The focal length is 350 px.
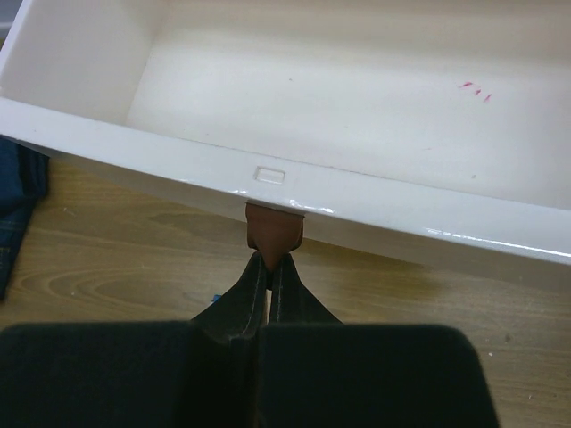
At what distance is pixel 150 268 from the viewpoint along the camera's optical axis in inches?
13.68

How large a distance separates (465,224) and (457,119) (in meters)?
0.099

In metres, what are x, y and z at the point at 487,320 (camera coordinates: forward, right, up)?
(0.281, 0.162, -0.085)

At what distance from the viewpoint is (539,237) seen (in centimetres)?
8.8

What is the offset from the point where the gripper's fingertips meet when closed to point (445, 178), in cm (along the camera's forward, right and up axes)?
(1.6, 8.1, 3.7)

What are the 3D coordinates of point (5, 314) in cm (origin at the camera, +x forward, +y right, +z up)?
(36.7, -29.9, -10.4)

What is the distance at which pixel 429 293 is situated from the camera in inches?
11.56

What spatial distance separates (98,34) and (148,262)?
228 mm

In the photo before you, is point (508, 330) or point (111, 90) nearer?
point (111, 90)

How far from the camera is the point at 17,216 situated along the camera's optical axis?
37.6 cm

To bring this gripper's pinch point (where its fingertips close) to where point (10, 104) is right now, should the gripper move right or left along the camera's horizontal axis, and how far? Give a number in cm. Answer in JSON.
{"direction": "left", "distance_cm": 9.6}

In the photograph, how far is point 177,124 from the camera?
0.650 ft

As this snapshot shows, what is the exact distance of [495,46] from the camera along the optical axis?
0.174m

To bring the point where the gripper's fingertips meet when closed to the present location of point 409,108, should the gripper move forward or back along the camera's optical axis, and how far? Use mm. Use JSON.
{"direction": "forward", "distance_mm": 27}

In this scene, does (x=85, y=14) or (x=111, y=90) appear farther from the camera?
(x=111, y=90)

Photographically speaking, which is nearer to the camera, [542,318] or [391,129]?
[391,129]

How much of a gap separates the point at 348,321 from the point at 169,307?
0.552ft

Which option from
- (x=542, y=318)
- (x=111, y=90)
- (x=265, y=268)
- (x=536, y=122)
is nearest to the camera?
(x=265, y=268)

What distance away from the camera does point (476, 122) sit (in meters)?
0.168

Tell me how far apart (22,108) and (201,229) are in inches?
8.96

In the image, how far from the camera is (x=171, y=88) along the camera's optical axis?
20.3 cm

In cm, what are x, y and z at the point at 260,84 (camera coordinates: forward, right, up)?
(19.4, -1.5, 7.3)

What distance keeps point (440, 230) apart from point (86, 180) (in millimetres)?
398

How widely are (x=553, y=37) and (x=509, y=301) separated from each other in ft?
0.650

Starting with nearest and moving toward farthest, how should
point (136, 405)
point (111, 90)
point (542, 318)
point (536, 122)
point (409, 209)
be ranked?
point (136, 405) → point (409, 209) → point (536, 122) → point (111, 90) → point (542, 318)

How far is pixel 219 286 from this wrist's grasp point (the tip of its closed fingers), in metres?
0.195

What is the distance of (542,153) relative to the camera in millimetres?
160
